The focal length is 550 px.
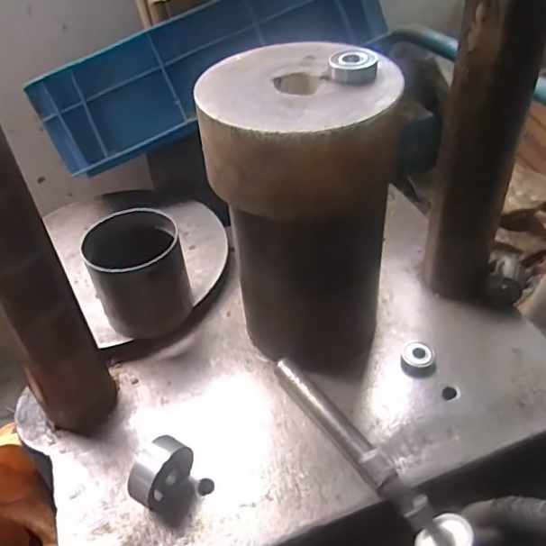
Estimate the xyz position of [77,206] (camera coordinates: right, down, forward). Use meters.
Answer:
(-0.254, -0.086, 0.709)

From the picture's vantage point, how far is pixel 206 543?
407 millimetres

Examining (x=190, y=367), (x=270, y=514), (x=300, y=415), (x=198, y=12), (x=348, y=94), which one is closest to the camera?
(x=348, y=94)

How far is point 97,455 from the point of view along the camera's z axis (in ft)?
1.534

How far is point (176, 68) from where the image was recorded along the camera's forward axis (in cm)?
64.3

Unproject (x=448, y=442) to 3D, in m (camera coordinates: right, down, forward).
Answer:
(0.146, 0.141, 0.454)

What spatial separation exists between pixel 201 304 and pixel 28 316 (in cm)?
20.4

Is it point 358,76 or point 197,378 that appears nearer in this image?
point 358,76

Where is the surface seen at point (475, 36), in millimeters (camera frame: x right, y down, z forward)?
(149, -175, 404)

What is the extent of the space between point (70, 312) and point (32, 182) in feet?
2.035

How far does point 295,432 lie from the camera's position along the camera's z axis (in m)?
0.472

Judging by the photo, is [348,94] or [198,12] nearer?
[348,94]

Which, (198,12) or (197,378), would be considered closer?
(197,378)

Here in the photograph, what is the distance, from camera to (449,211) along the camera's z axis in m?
0.516

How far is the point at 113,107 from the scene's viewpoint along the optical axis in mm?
641

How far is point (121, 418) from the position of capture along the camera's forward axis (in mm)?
492

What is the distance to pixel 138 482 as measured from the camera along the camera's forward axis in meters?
0.404

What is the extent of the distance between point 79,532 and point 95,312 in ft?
0.705

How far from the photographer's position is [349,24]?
2.151 feet

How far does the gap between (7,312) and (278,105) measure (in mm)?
239

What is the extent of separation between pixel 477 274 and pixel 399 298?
82 mm

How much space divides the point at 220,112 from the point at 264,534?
30.7 cm

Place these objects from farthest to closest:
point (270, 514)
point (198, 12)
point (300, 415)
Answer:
point (198, 12), point (300, 415), point (270, 514)
